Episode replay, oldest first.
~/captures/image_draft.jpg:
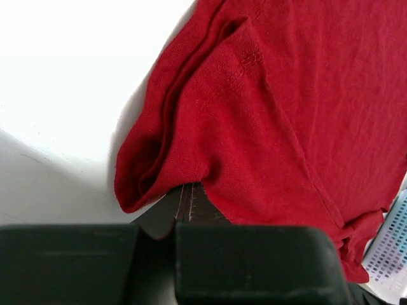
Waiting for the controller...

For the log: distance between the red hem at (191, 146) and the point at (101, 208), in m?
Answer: 0.055 m.
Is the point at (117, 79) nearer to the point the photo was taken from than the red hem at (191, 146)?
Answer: Yes.
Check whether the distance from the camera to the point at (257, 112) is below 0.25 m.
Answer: Yes.
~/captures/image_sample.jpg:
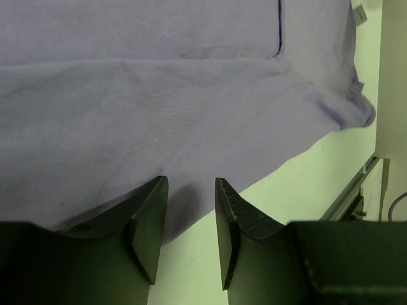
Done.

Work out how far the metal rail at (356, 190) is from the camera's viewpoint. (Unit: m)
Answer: 0.494 m.
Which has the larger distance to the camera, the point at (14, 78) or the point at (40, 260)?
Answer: The point at (14, 78).
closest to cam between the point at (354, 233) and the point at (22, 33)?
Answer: The point at (354, 233).
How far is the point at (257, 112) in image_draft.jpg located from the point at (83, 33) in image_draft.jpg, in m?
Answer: 0.110 m.
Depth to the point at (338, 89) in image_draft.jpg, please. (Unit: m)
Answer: 0.235 m.
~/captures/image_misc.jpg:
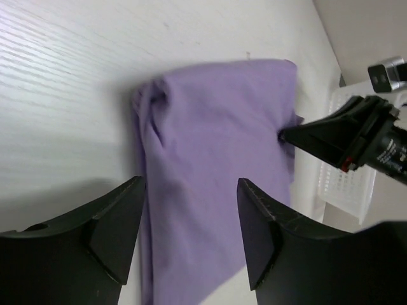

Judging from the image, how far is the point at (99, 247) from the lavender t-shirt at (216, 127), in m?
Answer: 0.173 m.
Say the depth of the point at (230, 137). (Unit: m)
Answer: 0.259 m.
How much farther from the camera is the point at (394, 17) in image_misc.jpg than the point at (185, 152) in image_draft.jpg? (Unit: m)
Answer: 0.287 m.
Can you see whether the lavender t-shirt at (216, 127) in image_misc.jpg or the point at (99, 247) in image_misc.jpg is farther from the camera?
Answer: The lavender t-shirt at (216, 127) in image_misc.jpg.
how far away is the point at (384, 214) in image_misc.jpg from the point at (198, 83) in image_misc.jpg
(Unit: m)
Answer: 0.741 m.
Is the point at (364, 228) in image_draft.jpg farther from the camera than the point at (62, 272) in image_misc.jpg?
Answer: Yes.
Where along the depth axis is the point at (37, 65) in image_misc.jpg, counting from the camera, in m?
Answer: 0.124 m.
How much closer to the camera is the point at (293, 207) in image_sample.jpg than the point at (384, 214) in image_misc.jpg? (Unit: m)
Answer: 0.388 m.
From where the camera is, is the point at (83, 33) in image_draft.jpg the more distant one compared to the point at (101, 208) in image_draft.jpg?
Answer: No.
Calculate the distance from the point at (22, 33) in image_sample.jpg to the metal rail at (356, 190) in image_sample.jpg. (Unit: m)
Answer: 0.565 m.
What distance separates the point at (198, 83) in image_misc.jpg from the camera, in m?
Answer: 0.199 m.
